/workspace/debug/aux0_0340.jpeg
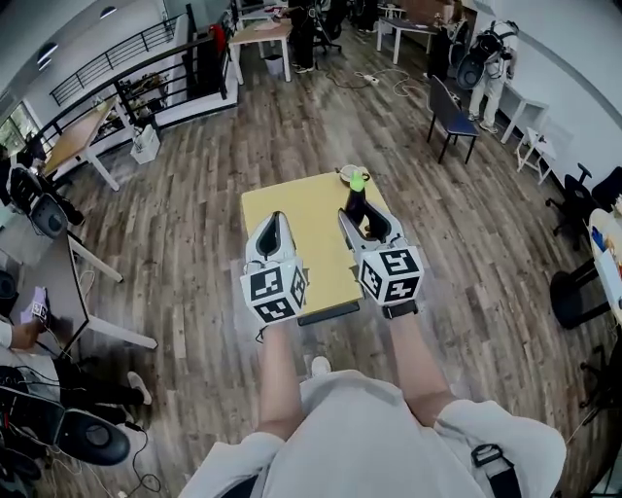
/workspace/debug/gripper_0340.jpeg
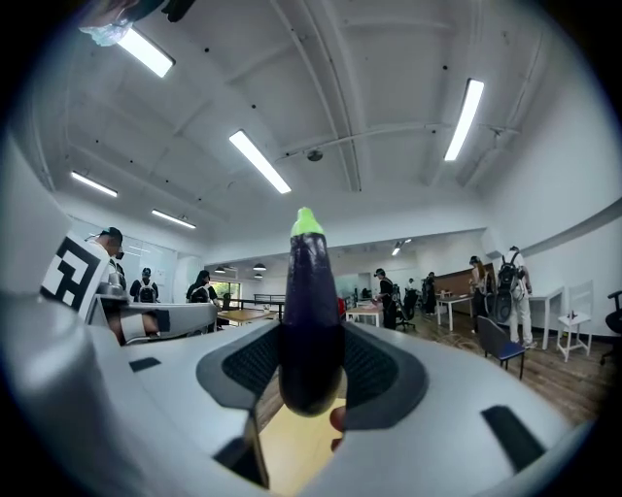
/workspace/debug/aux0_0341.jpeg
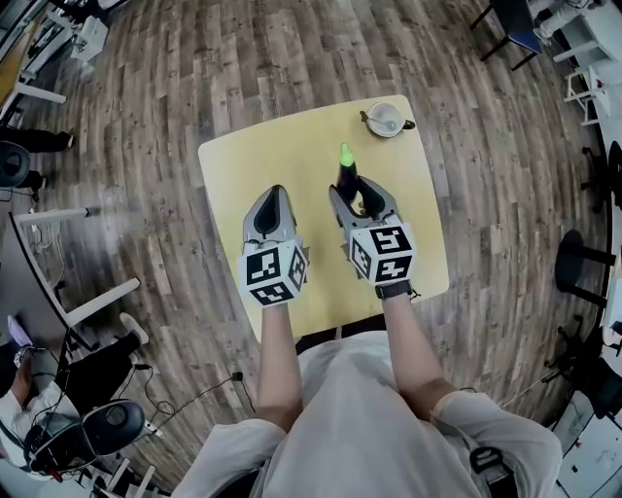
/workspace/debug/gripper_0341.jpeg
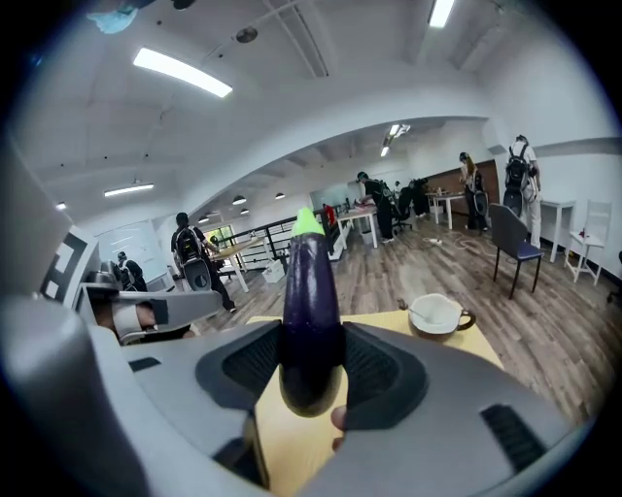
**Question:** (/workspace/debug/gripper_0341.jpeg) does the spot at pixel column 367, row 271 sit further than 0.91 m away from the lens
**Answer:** yes

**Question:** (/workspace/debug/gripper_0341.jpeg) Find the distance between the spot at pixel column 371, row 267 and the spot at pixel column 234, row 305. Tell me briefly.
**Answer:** It's about 2.26 m.

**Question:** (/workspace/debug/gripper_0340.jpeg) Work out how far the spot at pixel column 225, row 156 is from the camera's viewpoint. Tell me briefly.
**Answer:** About 2.45 m.

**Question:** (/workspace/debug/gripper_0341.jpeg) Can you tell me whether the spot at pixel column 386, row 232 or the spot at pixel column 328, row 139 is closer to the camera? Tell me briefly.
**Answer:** The spot at pixel column 328, row 139 is in front.

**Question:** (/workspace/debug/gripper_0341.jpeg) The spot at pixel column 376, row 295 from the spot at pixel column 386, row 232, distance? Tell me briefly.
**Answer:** Around 2.03 m.

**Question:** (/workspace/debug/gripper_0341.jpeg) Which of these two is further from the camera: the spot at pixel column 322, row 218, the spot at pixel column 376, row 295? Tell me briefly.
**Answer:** The spot at pixel column 322, row 218, it's more distant.

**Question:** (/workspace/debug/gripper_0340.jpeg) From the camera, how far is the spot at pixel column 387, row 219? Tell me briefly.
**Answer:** 2.91 m, roughly.

